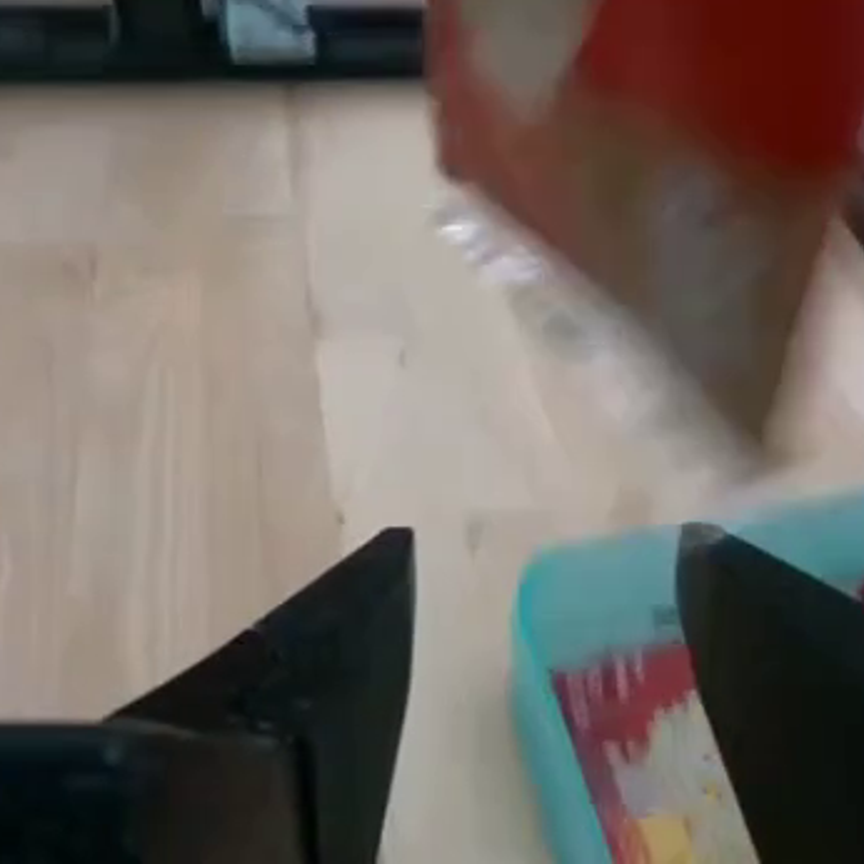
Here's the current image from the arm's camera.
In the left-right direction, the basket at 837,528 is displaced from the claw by 11.4 centimetres to the right.
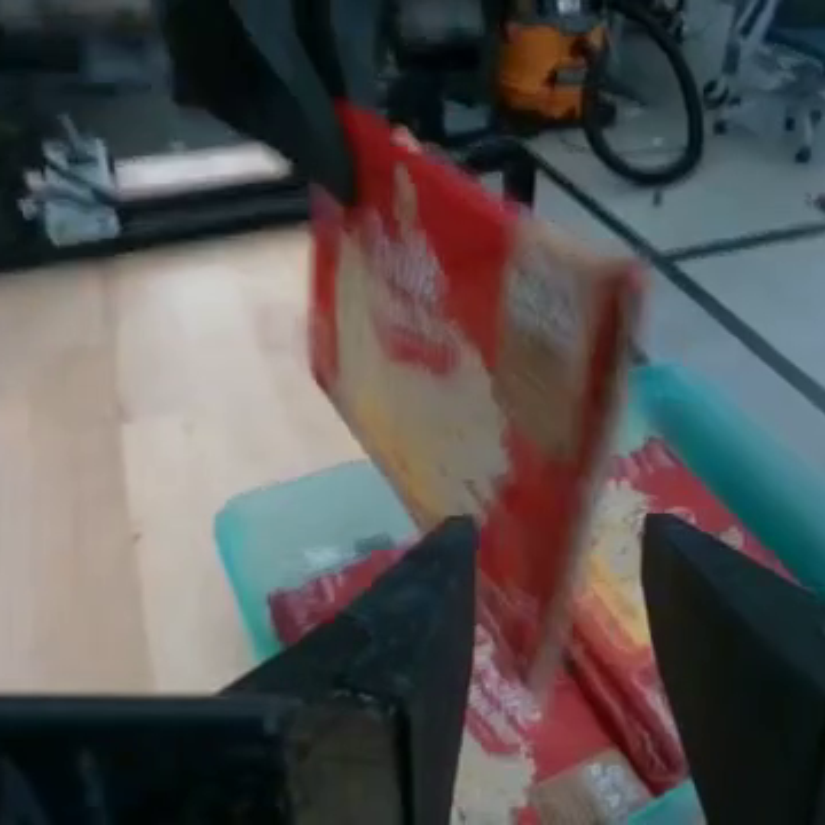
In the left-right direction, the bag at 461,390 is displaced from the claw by 1.6 centimetres to the left.
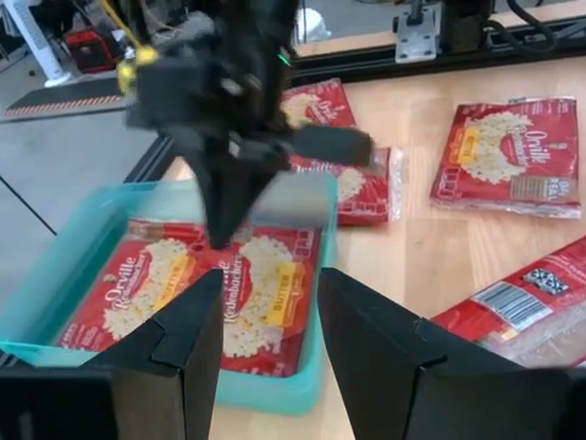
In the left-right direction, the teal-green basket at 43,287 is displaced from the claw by 18.3 centimetres to the left.
